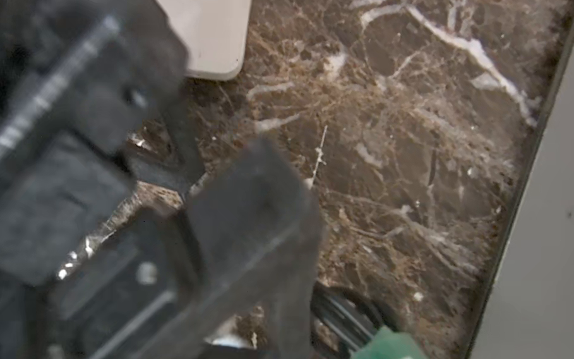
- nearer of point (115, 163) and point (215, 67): Point (115, 163).
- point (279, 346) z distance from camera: 4.2 in.
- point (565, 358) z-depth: 8.0 in.
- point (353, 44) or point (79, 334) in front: Point (79, 334).
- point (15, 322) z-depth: 2.5 in.
